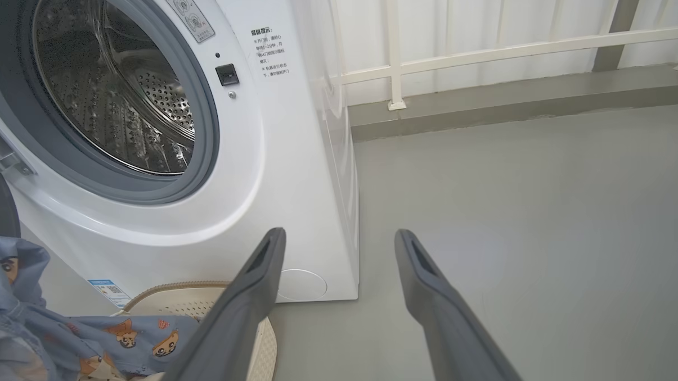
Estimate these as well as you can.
Kindly provide the distance between the point at <83, 259> and the white railing near <479, 55>.
Roughly 126.2 cm
how about the white railing near <479, 55>, is it farther than 50 cm from the camera
Yes
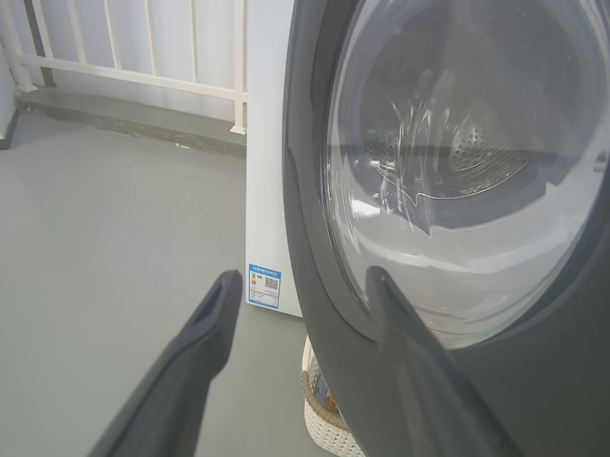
Kindly provide the distance between the blue label near <265, 285> and the white railing near <129, 75>.
Roughly 116.6 cm
how about the white railing near <129, 75>, is it farther than 200 cm from the camera
No
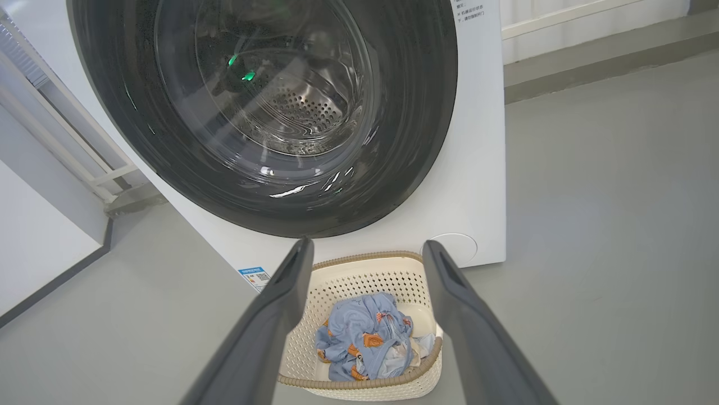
Kindly provide the distance between the basket near <365, 278> and the point at <327, 220>.
Roughly 16.2 cm
how about the point at <66, 135>, is it farther than 300 cm from the camera
No
